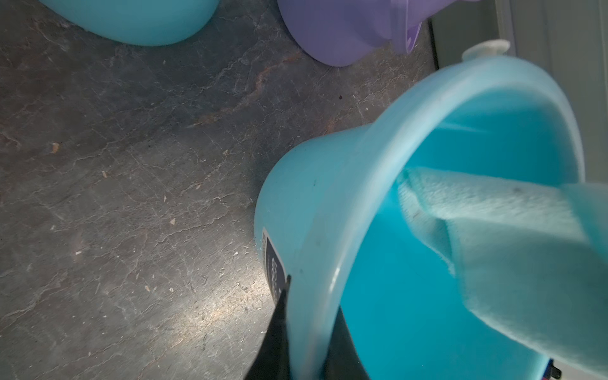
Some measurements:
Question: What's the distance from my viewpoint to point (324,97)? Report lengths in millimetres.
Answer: 310 millimetres, roughly.

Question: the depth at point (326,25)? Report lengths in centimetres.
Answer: 23.7 centimetres from the camera.

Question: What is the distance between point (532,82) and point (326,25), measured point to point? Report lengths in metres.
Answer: Straight line: 0.218 metres.

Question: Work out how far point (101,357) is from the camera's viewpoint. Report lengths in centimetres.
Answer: I'd say 20.1 centimetres.

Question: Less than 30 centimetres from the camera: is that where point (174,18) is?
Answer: Yes

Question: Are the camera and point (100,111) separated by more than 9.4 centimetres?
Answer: Yes

